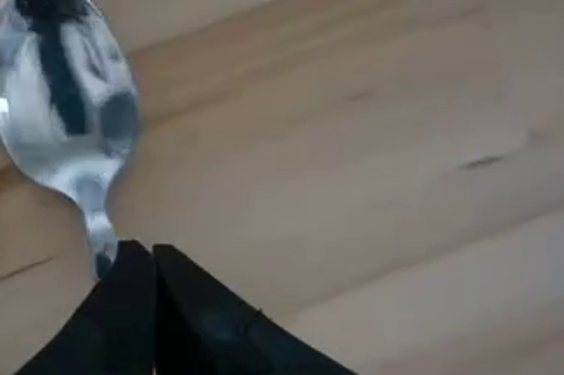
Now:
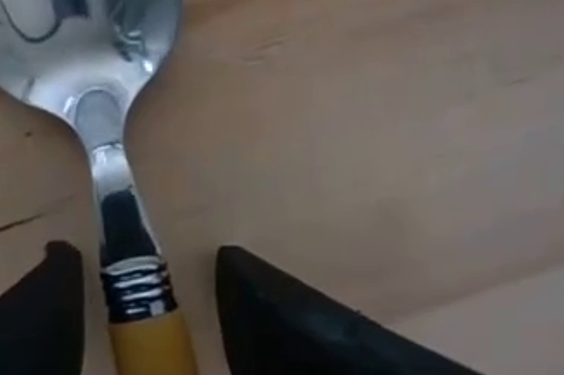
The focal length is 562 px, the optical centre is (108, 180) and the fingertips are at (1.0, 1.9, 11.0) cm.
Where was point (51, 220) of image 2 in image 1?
[60, 261]
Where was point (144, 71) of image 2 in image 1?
[118, 163]
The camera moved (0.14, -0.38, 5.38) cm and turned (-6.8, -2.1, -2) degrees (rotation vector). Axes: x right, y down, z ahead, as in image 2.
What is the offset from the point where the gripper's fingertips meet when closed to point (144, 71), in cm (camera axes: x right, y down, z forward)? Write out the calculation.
Same point in image 1: (118, 163)
Lens distortion: small
With the camera's turn undone = (118, 163) rotated by (6.8, 2.1, 2) degrees = (141, 96)
Parallax in y = 96 − 71 = 25 px
Pixels from centre = 96 − 180 = -84 px
Depth = (focal length × move down − pixels from centre × move ahead) / parallax = (562 × (-0.38) − (-84) × 5.38) / 25 = (-213.56 − (-451.92)) / 25 = 238.36 / 25 = 9.5 cm
Right of the camera = (x − centre x) × depth / focal length = (144 − 108) × 9.5 / 562 = 0.6 cm
Down from the camera = (y − centre y) × depth / focal length = (71 − 180) × 9.5 / 562 = -1.8 cm
From the fingertips = (right, down, depth) − fingertips = (0.6, -1.8, 9.5) − (1.0, 1.9, 11.0) = (-0.4, -3.7, -1.5) cm
Between the fingers? no
